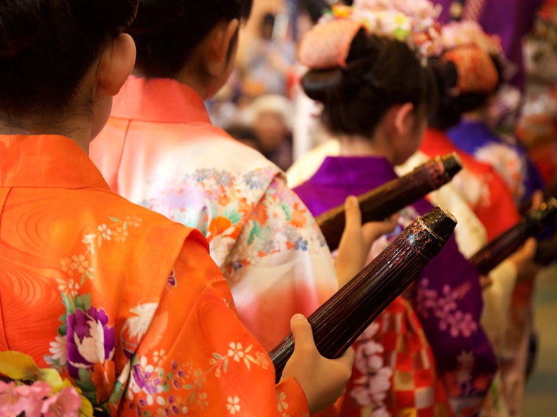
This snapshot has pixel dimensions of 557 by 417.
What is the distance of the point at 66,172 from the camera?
2.64ft

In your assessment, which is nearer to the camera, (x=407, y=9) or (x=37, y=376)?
(x=37, y=376)

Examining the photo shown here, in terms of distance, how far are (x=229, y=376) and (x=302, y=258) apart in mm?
349

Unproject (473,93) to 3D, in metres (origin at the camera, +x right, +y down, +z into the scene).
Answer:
(0.57, -0.34, 2.16)

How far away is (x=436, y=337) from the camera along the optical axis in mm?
1538

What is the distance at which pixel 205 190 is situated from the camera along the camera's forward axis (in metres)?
1.11

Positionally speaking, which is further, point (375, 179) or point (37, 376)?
point (375, 179)

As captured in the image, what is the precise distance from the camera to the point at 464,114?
2.54m

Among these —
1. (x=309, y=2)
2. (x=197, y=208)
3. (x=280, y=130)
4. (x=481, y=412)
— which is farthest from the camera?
(x=280, y=130)

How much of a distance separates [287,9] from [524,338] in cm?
463

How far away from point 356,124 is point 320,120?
119mm

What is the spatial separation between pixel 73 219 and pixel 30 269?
0.22 ft

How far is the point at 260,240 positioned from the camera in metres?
1.09

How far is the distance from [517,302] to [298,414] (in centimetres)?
167

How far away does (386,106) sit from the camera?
1578 mm

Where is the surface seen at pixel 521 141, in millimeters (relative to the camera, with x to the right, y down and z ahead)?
(1147, -318, 3454)

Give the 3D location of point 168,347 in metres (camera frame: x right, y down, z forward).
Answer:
(-0.11, 0.14, 0.76)

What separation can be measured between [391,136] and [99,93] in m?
0.87

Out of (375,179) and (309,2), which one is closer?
(375,179)

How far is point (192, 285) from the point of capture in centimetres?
79

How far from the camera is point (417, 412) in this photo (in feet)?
4.78

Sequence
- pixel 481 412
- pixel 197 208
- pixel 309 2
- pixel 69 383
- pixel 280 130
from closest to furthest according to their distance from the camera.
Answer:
1. pixel 69 383
2. pixel 197 208
3. pixel 481 412
4. pixel 309 2
5. pixel 280 130

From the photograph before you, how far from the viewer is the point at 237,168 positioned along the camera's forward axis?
3.71 feet
